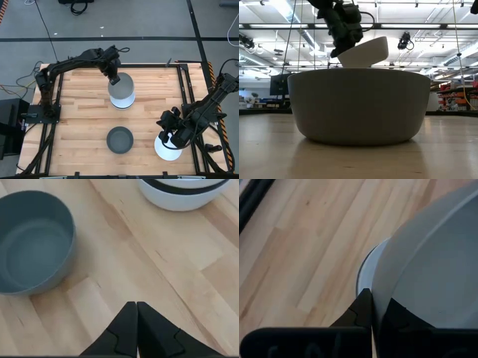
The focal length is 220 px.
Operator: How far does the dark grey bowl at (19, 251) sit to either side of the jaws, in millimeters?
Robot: left by 173mm
